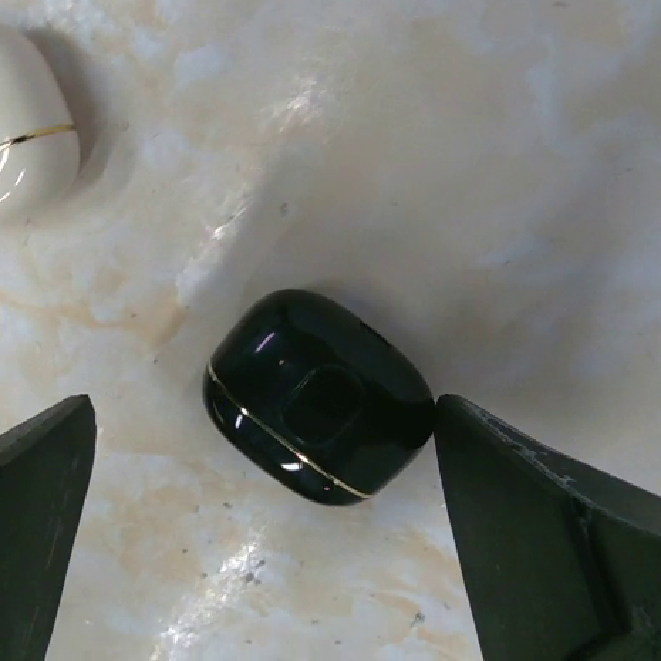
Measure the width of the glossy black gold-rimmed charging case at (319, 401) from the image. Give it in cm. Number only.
5.1
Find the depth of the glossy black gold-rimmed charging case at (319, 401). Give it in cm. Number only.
13.7
